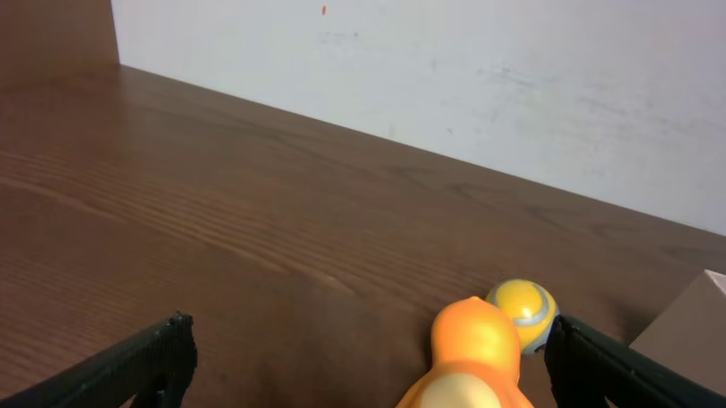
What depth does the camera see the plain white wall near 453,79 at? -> 0.547 metres
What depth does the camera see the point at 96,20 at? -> 0.586 metres
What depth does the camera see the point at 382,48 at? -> 0.544 metres
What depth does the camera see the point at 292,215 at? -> 0.397 metres
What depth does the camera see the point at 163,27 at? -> 0.601 metres
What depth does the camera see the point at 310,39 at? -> 0.560 metres
